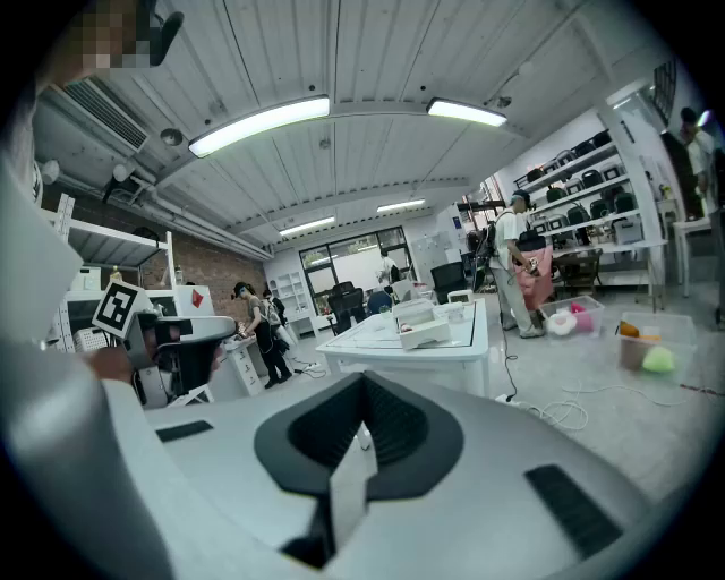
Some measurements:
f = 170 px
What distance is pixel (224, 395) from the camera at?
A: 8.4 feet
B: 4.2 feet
B

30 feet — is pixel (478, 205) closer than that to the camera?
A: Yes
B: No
A

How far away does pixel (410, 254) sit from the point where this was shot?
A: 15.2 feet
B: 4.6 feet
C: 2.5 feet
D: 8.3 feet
A

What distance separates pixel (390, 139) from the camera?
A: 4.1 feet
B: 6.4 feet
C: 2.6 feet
B

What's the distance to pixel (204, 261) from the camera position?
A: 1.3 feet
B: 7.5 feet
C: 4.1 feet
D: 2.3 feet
B

